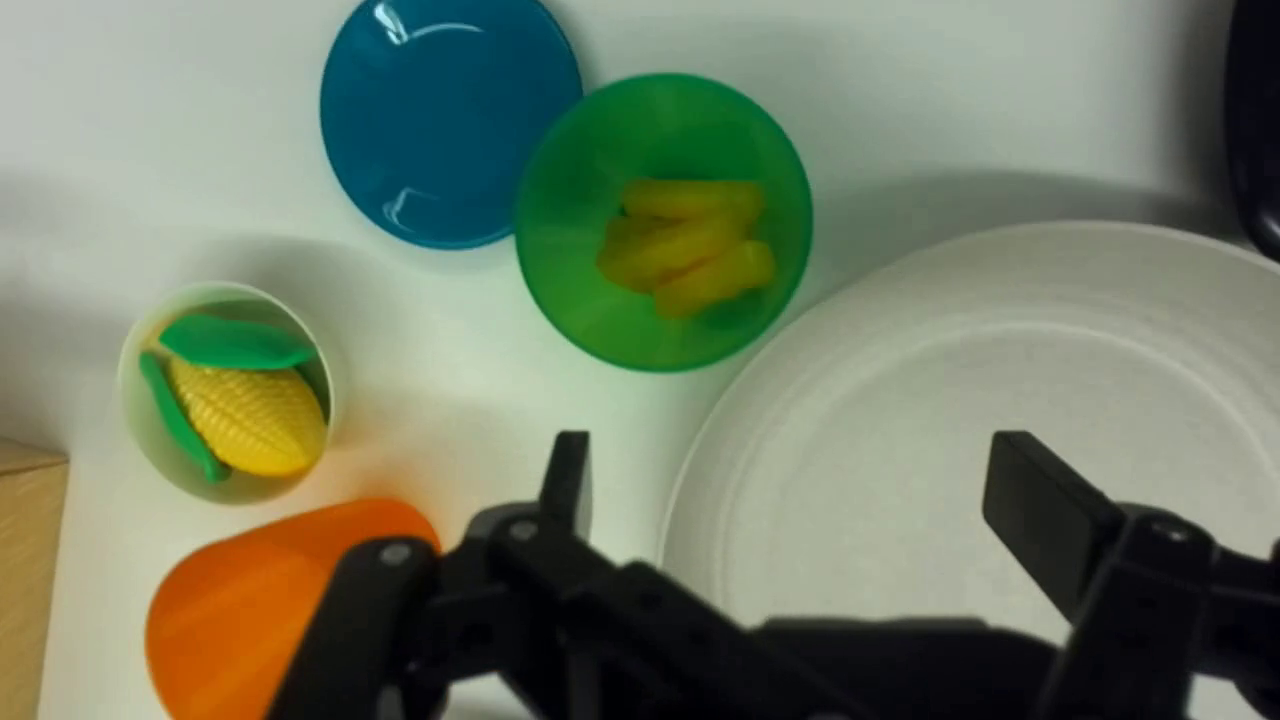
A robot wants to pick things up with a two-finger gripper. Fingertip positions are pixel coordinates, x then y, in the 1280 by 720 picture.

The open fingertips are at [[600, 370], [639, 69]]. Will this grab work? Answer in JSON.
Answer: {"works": true}

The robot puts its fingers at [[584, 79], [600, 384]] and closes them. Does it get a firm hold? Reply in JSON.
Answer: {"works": true}

